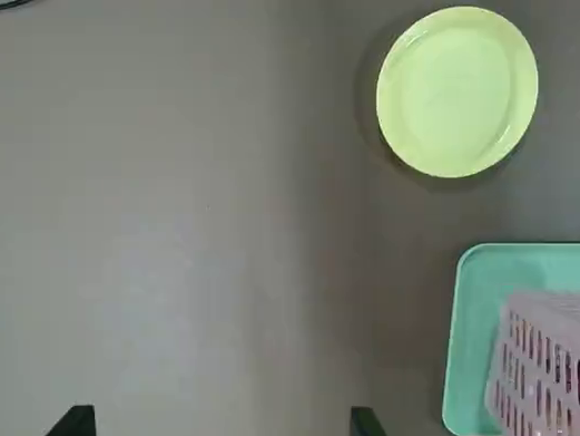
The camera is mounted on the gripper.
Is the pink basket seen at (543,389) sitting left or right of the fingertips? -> right
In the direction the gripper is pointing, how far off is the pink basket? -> ~0.247 meters
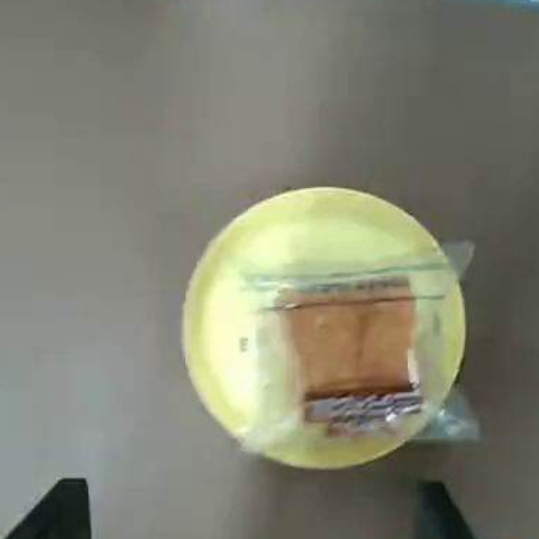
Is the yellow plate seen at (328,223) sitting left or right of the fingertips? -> right
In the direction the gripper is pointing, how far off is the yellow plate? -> ~0.244 meters
